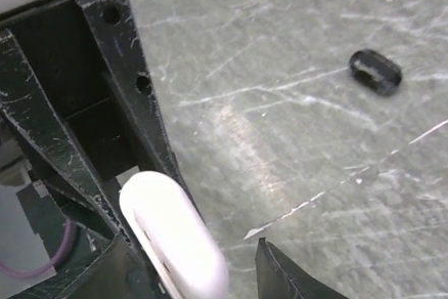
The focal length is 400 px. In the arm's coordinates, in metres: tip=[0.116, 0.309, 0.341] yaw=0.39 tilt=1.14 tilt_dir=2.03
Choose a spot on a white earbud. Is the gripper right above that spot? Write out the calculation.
White earbud: pixel (187, 258)
Where the gripper would land: (197, 256)
Gap right in the picture: about -0.005 m
Gap up in the picture: about -0.001 m
Picture right, in the arm's axes = (cos(yaw), sin(yaw)) = (cos(0.39), sin(0.39)) = (0.925, 0.380)
Picture up, in the arm's axes = (-sin(yaw), cos(yaw)) = (-0.380, 0.925)
Move = gap right * picture right + gap up * picture up = -0.005 * (0.925, 0.380) + (-0.001) * (-0.380, 0.925) = (-0.004, -0.003) m
New position = tip + move = (0.116, 0.309) + (-0.004, -0.003) = (0.112, 0.306) m
Distance to move = sqrt((-0.004)^2 + (-0.003)^2) = 0.005 m
Lined up (within 0.02 m)? 0.005 < 0.02, so yes
